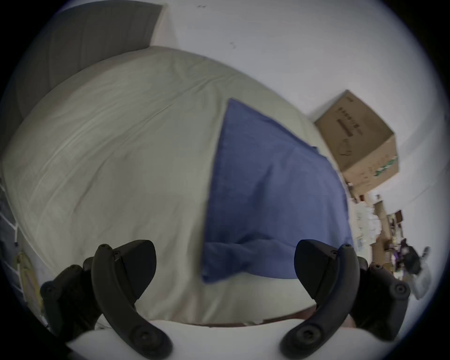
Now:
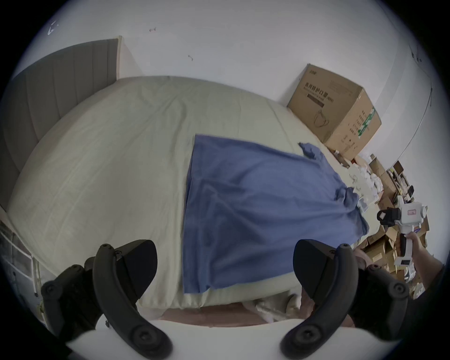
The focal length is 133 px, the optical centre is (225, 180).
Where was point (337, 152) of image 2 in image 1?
[350, 184]
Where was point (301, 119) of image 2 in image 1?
[325, 141]
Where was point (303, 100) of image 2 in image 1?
[332, 124]
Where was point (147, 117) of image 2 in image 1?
[175, 92]
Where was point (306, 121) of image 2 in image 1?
[329, 144]
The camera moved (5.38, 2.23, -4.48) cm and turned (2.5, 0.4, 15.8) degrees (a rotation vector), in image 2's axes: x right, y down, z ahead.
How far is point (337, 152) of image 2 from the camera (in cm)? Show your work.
Same point in image 1: (350, 184)
Lens distortion: too large to triangulate
Depth by eye: about 74.1 cm
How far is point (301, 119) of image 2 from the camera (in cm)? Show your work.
Same point in image 1: (325, 141)
Lens distortion: too large to triangulate
Depth by eye: about 89.2 cm
